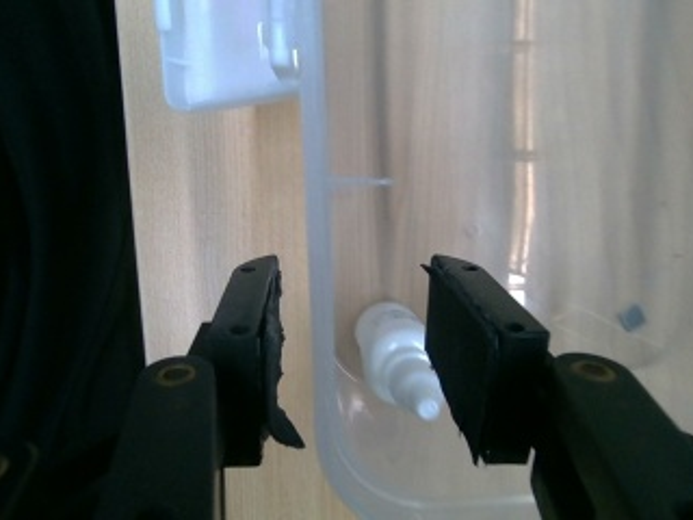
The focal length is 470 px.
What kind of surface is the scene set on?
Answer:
It is set on a light surface with a wood grain.
Is the box wall at (317, 217) further away from the camera than the small white dropper bottle at (395, 352)?
Answer:
Yes
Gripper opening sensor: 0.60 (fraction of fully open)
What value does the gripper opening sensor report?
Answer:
0.60 of fully open
Range to pixel (317, 157)?
Answer:
About 21.6 centimetres
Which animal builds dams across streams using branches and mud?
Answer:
The beaver
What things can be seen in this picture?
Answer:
Black gripper fingers, a clear plastic bin, a white bottle, a white latch or handle, dark fabric
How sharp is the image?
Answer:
Slightly blurry and grainy
